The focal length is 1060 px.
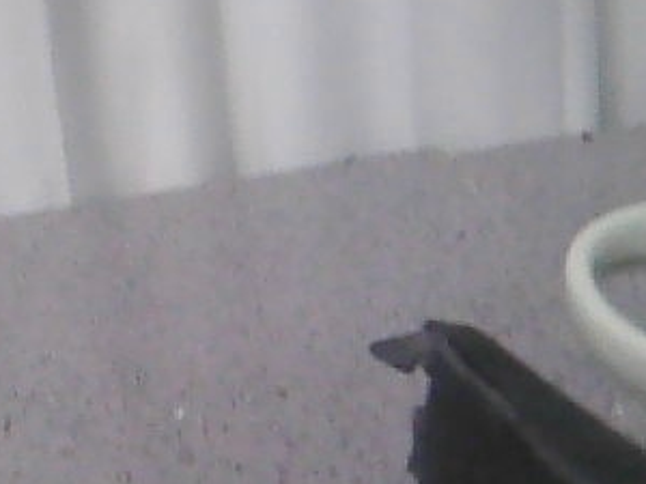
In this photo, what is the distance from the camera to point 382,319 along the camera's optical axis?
0.45 metres

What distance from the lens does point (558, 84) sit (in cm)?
59.1

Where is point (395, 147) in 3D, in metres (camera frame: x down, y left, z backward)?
(-0.053, -0.040, -0.600)

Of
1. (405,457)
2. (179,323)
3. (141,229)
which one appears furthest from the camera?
(141,229)

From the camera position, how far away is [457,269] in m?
0.48

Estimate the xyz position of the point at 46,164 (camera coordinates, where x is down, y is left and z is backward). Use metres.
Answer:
(-0.042, 0.153, -0.576)

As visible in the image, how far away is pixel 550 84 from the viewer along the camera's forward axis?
0.59 metres

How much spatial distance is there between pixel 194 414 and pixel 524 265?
0.17 m

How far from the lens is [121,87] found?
22.66 inches

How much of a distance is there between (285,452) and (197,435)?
3.4 cm

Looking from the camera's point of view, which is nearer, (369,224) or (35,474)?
(35,474)

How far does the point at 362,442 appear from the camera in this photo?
1.256 ft

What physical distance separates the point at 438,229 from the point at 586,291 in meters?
0.31

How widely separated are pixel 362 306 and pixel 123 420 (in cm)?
11.7

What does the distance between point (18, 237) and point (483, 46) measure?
26.9 cm

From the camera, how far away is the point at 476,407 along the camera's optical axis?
0.10m

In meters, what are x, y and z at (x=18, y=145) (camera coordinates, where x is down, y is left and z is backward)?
(-0.053, 0.167, -0.568)

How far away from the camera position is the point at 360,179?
1.904ft

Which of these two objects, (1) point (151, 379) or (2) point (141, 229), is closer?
(1) point (151, 379)

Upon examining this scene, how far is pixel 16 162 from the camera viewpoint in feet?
1.88

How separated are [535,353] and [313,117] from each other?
8.56 inches

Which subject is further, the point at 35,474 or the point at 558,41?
the point at 558,41

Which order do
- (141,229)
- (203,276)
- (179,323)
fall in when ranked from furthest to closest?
(141,229)
(203,276)
(179,323)
